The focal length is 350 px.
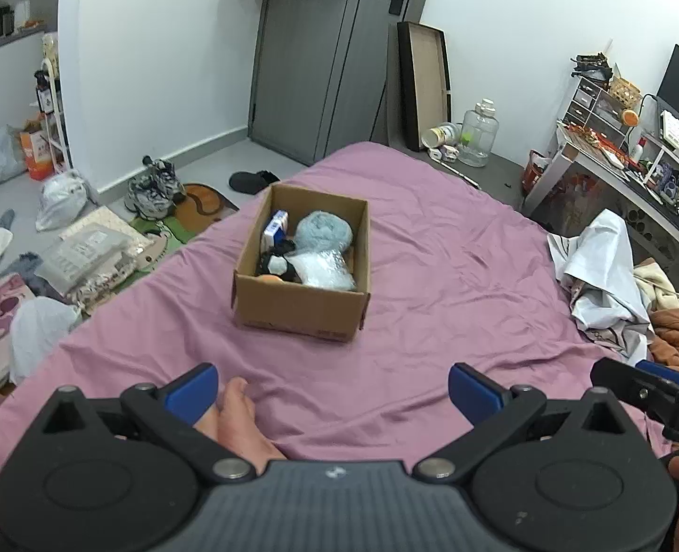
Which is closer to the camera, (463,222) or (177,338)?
(177,338)

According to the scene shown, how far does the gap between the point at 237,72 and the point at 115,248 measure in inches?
41.57

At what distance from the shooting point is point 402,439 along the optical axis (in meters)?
0.366

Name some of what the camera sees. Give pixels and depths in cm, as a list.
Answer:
- bed [433, 251]: 62.3 cm
- fluffy blue-grey toy [324, 234]: 49.2 cm
- open box [298, 305]: 40.9 cm
- small blue-and-white carton [276, 228]: 50.1 cm
- black-and-white toy [275, 266]: 49.0 cm

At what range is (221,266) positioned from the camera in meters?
0.500

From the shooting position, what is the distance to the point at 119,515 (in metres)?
0.041

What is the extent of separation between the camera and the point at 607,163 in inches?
27.19

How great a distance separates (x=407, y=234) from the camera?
0.637 meters

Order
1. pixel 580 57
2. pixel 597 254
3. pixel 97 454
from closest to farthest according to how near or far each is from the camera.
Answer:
pixel 97 454 → pixel 597 254 → pixel 580 57

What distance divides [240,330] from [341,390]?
15.1 centimetres

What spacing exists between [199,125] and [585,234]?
63.43 inches

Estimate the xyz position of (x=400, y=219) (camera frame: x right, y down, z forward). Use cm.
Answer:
(11.9, -11.1, 67.6)

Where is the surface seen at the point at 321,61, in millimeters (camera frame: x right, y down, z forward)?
(-77, -962, 1363)

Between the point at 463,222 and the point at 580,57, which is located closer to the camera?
the point at 463,222

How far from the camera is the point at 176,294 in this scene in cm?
44.6

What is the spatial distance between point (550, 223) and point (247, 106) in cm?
155.1

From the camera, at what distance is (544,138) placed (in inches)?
41.93

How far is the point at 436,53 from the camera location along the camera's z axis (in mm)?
1061
